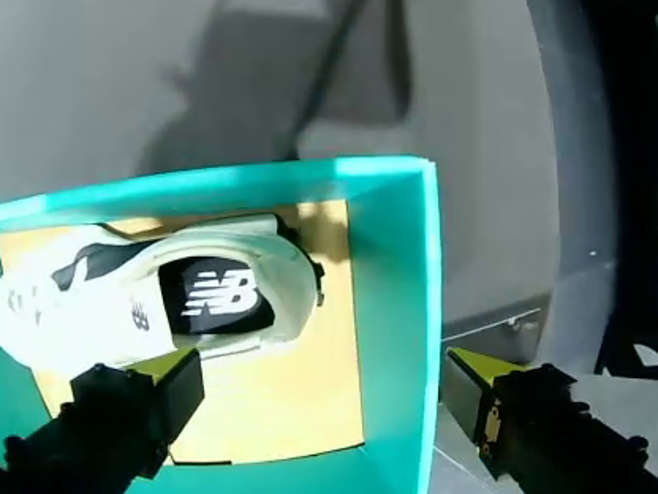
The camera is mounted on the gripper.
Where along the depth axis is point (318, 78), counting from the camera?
26.7 cm
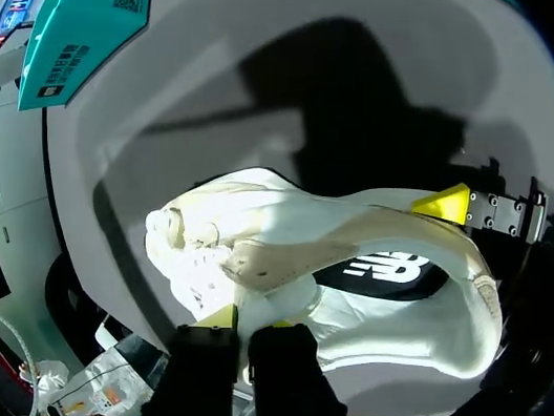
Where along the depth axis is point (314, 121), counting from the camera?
16.3 cm
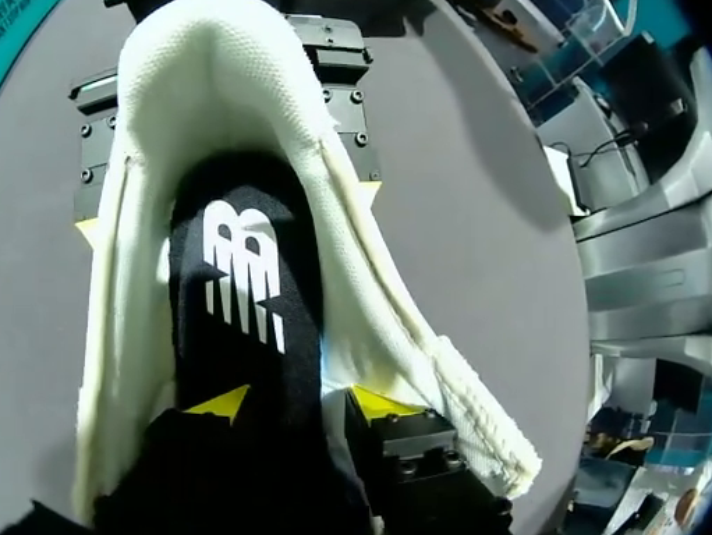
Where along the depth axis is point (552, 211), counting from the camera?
26.1 cm
